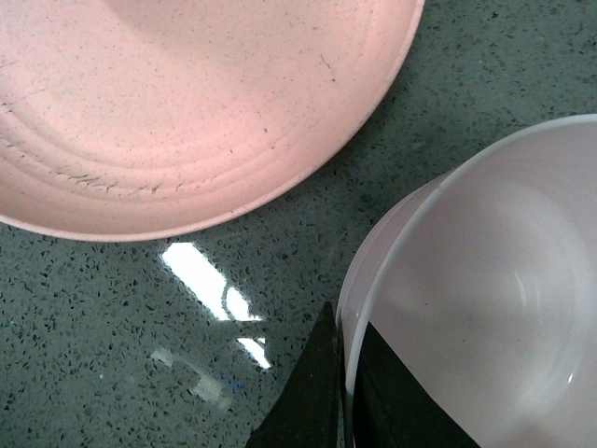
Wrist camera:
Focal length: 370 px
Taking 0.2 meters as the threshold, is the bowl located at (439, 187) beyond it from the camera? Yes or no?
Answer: no
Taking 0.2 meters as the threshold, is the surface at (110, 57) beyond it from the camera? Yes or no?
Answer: no
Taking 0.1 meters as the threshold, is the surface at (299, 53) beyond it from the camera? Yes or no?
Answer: yes
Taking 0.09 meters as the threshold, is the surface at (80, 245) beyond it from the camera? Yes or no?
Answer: yes
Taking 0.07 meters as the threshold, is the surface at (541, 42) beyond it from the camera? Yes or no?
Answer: yes
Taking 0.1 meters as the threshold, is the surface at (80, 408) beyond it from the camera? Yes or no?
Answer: yes
